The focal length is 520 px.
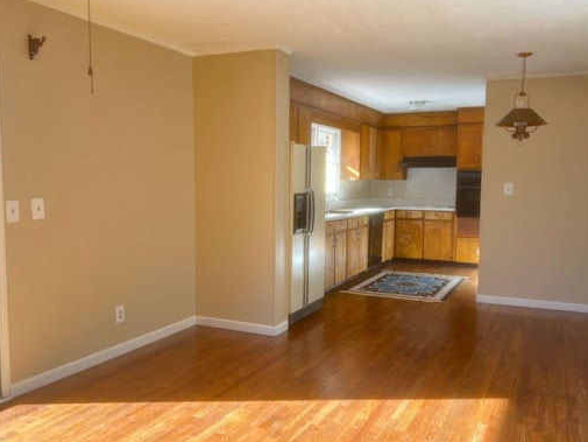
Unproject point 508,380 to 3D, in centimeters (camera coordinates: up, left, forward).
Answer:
(-108, -145, 349)

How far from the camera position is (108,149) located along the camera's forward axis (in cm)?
379

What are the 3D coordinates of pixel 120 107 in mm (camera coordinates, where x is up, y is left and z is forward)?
(826, 1270, 3870)

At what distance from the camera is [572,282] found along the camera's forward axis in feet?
17.3

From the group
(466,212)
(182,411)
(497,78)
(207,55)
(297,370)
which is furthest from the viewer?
(466,212)

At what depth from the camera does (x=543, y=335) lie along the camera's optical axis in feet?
14.7

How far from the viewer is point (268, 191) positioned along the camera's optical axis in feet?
14.4

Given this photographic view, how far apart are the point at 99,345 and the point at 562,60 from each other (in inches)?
178

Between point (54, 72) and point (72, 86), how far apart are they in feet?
0.50

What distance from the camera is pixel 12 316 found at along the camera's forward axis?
3.16 m

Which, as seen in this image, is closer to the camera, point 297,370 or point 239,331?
point 297,370

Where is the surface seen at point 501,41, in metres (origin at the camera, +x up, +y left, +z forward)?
(1.39, -1.61, 4.04)

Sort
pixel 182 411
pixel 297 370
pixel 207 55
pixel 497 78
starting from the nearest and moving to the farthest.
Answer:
pixel 182 411 < pixel 297 370 < pixel 207 55 < pixel 497 78

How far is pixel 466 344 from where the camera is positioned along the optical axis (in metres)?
4.25

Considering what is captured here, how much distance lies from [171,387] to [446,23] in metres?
3.07

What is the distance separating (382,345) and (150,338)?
189 cm

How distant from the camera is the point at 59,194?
3.43m

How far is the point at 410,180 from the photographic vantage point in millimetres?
8889

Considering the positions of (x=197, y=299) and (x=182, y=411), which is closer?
(x=182, y=411)

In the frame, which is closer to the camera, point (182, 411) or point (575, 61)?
point (182, 411)

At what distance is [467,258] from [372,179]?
6.23 feet

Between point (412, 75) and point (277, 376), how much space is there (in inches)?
137

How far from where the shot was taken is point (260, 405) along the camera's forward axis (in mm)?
3112
